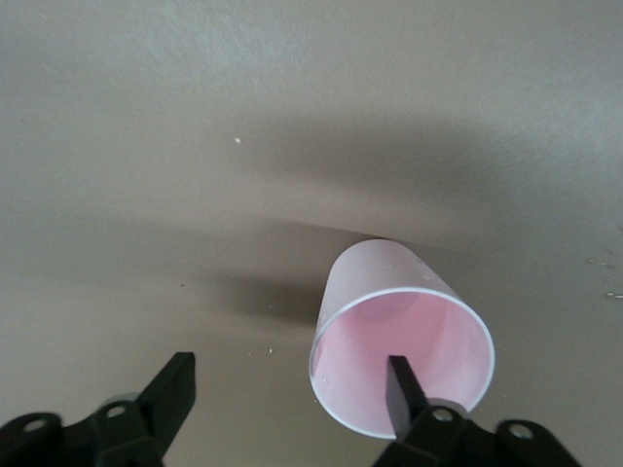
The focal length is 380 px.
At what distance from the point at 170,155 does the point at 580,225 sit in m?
0.243

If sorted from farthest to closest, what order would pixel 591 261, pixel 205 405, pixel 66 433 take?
pixel 205 405, pixel 591 261, pixel 66 433

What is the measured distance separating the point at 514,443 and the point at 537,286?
0.168 metres

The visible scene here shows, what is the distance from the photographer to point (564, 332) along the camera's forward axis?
0.812 ft

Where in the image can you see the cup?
(389, 293)

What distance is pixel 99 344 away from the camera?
10.08 inches

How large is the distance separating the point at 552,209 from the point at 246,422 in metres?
0.251

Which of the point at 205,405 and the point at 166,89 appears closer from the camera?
the point at 166,89

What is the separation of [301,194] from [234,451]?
0.209 metres

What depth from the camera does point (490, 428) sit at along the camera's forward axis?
0.277m

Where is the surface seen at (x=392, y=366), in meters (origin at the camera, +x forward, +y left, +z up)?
(0.143, -0.030, -0.049)

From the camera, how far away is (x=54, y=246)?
0.232m

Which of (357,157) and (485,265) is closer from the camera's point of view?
(357,157)

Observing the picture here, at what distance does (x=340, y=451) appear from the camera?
0.938ft

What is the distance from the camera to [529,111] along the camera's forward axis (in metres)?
0.201

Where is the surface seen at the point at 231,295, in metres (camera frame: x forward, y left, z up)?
(0.241, 0.053, -0.037)

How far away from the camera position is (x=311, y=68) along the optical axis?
0.642 feet

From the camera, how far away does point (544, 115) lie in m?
0.202
